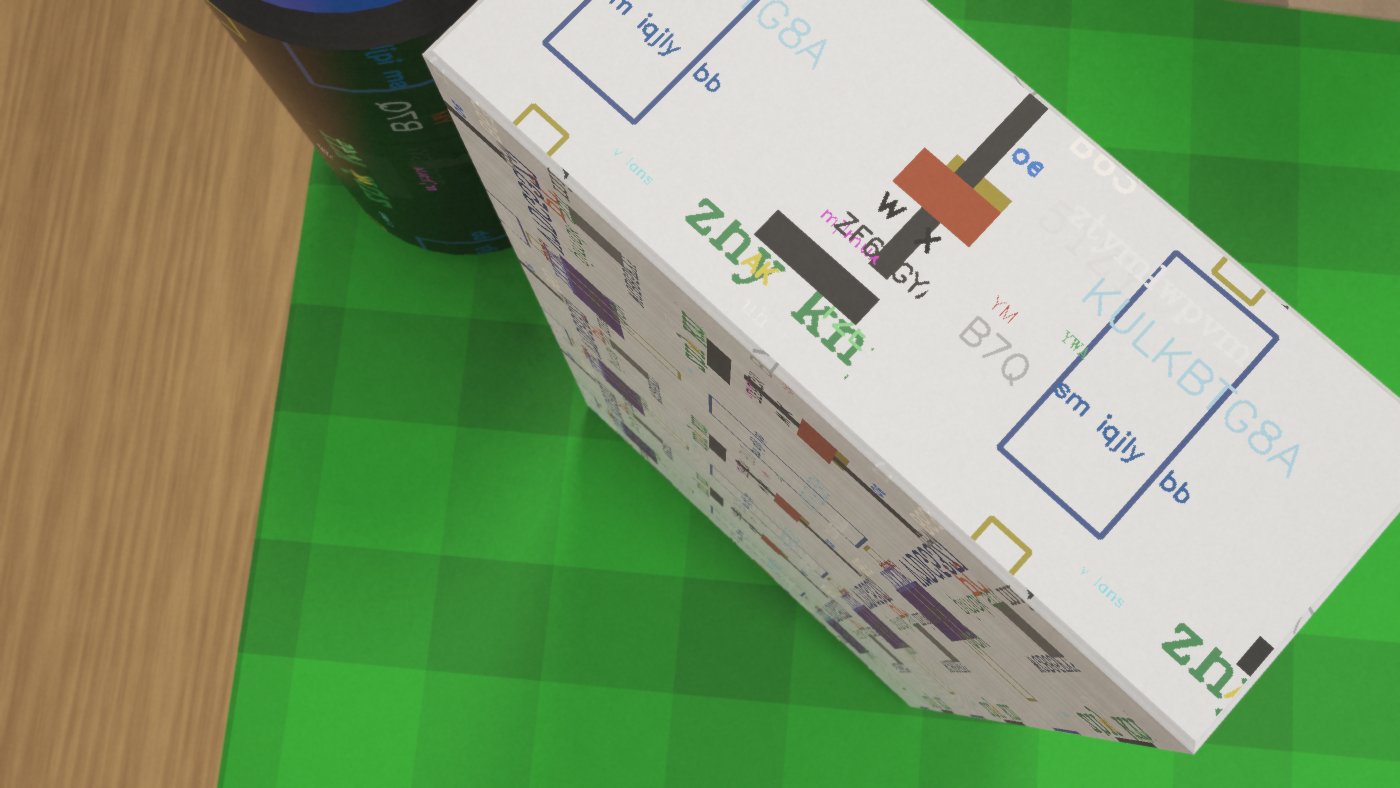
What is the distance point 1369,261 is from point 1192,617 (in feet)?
0.727

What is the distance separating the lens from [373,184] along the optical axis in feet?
0.879

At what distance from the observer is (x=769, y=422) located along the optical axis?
14.8cm

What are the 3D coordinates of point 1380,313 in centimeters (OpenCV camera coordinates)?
(14.8, -1.7, 30.8)

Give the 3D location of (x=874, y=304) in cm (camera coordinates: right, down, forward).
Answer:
(1.6, -0.8, 12.6)

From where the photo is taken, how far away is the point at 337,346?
0.309m

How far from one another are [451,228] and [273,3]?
92mm

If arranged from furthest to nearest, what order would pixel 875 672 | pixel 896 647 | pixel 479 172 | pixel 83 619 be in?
pixel 83 619
pixel 875 672
pixel 896 647
pixel 479 172

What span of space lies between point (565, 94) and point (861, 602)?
10.7cm

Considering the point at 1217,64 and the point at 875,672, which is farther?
the point at 1217,64

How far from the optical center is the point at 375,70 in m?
0.213

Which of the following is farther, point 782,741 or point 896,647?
point 782,741

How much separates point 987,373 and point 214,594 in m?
1.078

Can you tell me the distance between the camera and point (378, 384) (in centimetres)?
30.7

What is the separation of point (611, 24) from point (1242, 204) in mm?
222

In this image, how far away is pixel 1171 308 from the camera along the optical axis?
12.6 cm

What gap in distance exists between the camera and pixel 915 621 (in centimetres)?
18.4

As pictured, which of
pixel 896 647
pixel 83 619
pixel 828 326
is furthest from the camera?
pixel 83 619

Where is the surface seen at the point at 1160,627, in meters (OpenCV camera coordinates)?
(0.039, 0.020, 0.120)

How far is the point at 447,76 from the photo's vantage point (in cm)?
13.2

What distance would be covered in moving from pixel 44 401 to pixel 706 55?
1142mm

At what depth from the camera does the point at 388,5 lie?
203 millimetres

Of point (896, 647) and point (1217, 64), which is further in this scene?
point (1217, 64)
